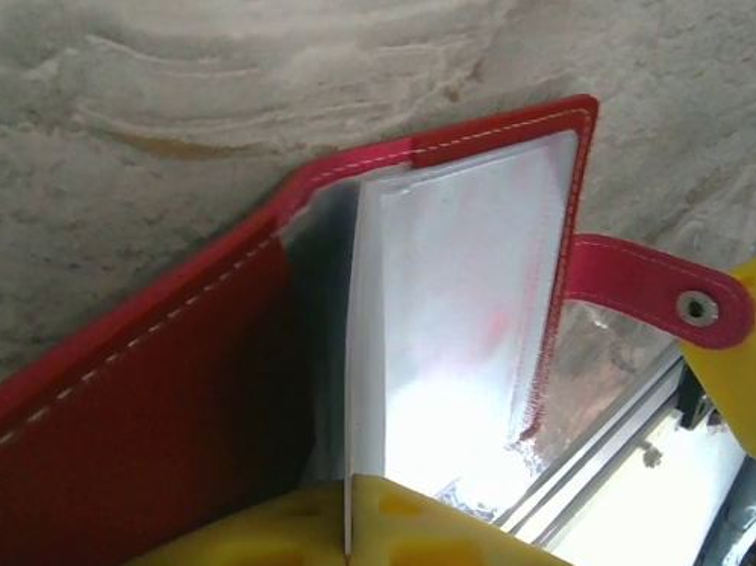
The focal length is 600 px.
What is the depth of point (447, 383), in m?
0.14
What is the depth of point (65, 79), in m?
0.07
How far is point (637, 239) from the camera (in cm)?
20.2
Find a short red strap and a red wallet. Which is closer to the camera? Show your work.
Short red strap: at (691, 301), depth ≈ 15.2 cm
Red wallet: at (164, 419), depth ≈ 8.0 cm
Depths: 8.0 < 15.2
Closer: red wallet
